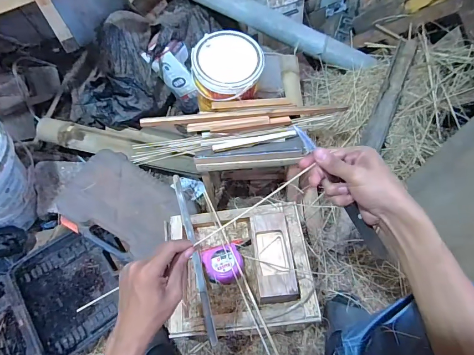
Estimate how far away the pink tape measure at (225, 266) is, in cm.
67.1
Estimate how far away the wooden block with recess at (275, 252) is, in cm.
63.3
